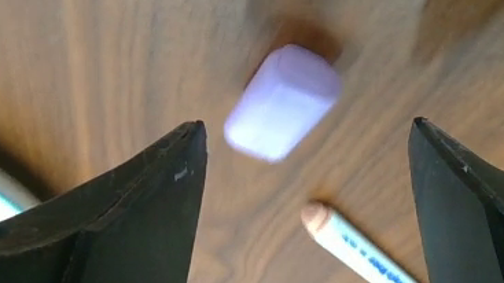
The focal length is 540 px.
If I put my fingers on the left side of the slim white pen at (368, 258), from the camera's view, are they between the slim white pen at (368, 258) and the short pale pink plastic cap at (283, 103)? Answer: yes
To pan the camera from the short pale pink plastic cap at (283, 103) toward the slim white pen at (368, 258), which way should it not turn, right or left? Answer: left
